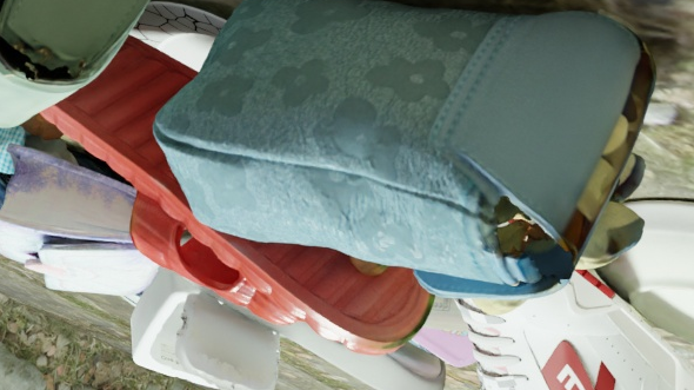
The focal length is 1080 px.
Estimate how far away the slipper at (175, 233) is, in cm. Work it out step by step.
Edges: (93, 81), (387, 353)
Physical size parallel to the image plane ≈ 20.2 cm
Size in pixels = √((387 - 93)² + (353 - 81)²) = 401 px
Distance = focal length · physical size / size in pixels = 1080 · 20.2 / 401 = 54.4 cm
